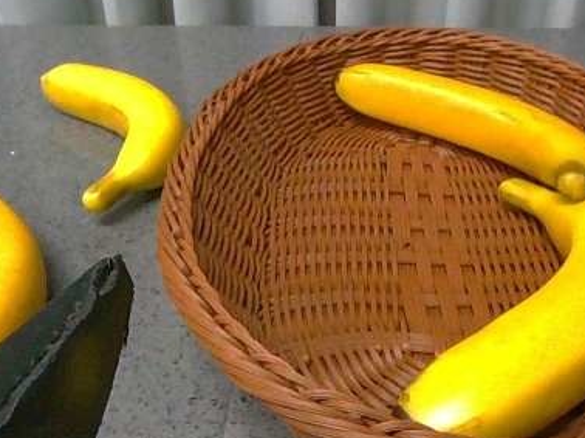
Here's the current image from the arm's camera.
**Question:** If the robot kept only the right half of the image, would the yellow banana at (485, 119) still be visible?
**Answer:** Yes

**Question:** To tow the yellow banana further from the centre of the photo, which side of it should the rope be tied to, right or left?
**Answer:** Right

